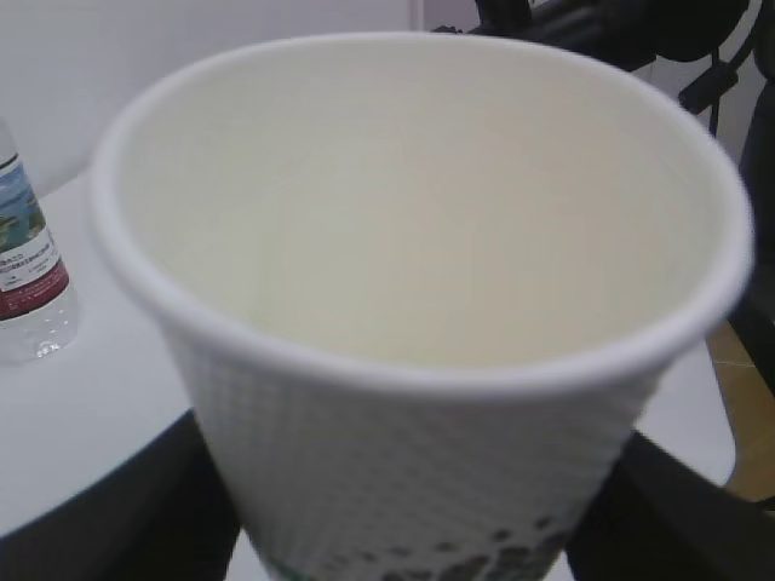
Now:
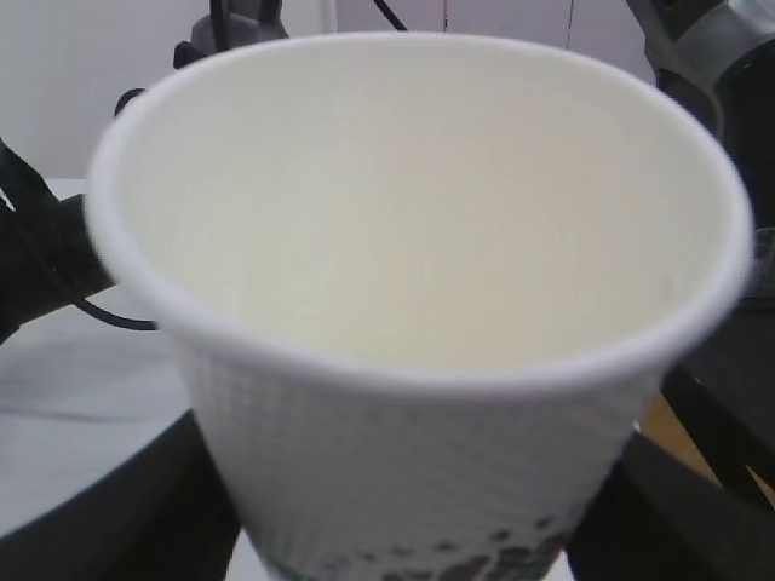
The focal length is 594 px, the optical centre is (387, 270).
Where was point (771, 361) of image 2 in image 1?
out of view
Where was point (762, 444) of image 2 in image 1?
out of view
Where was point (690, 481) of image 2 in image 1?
on the gripper
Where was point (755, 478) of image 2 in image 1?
out of view
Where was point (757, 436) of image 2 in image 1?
out of view
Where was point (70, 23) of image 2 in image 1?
out of view
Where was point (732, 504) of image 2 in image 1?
on the gripper
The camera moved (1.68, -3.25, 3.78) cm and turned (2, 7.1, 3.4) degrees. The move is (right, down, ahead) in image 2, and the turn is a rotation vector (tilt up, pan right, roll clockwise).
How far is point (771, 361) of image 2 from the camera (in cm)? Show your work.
In image 1: out of view, so can't triangulate
Depth ≈ 34.9 cm
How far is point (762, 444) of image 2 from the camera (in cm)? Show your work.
In image 1: out of view, so can't triangulate
Depth ≈ 29.4 cm
